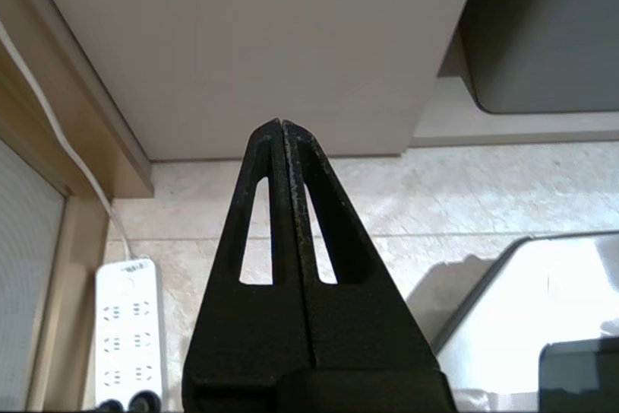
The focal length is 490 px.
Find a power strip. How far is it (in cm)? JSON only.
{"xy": [128, 350], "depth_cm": 68.0}
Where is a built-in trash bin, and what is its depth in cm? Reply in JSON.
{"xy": [594, 11], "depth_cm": 53.9}
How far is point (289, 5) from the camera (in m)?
0.51
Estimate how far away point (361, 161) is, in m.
0.79
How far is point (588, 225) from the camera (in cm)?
70.4
